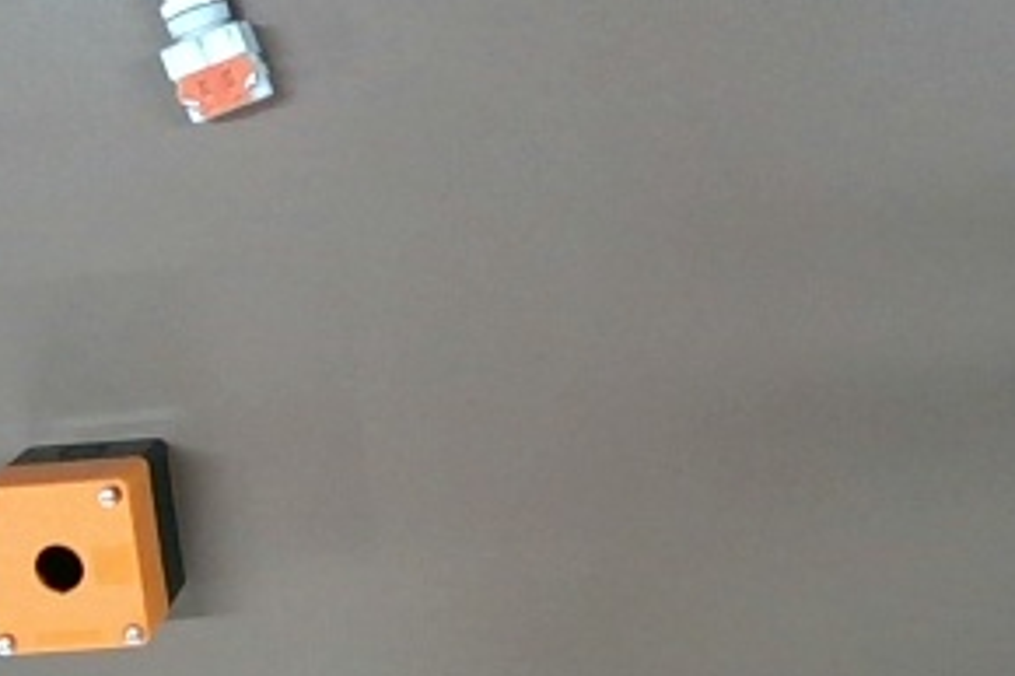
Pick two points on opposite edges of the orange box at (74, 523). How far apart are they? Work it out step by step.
True size ≈ 9.0 cm
Opposite edges: (67, 448), (87, 650)
Size in pixels = √((87 - 67)² + (650 - 448)²) = 203 px
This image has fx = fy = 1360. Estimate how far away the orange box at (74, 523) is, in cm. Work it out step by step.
Depth = focal length × true size / size in pixels = 1360 × 9.0 / 203 = 60.3 cm
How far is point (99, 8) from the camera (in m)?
0.613
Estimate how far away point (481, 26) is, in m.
0.608
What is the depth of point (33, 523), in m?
0.589
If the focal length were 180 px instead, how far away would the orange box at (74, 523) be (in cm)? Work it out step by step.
Depth = focal length × true size / size in pixels = 180 × 9.0 / 203 = 8.0 cm
